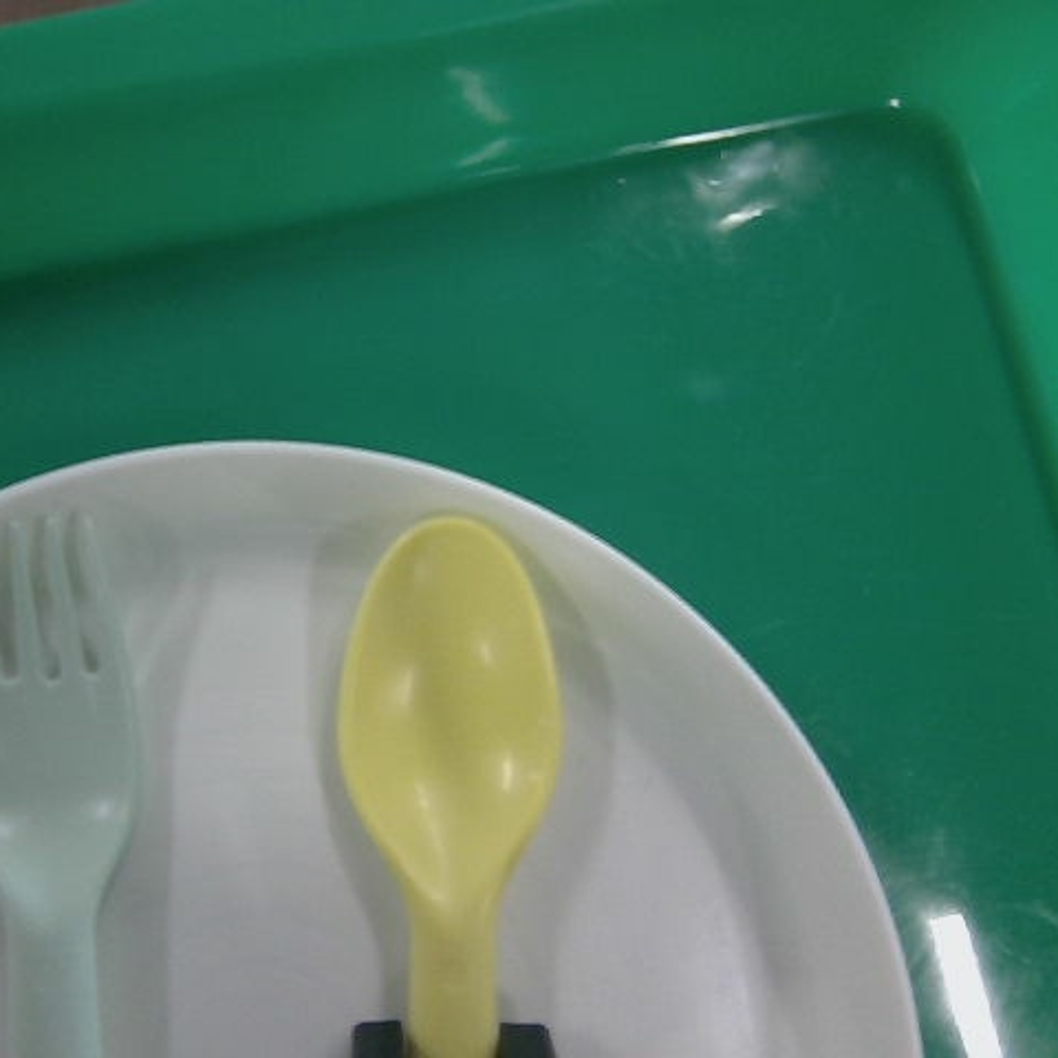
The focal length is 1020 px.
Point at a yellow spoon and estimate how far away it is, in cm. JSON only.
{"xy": [450, 726], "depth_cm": 15.3}
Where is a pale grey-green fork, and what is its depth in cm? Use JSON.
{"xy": [49, 750], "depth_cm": 15.4}
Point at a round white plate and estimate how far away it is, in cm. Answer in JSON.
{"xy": [247, 946], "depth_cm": 15.7}
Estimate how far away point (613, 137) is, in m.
0.177
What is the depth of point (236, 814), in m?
0.160
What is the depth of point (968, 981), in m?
0.162
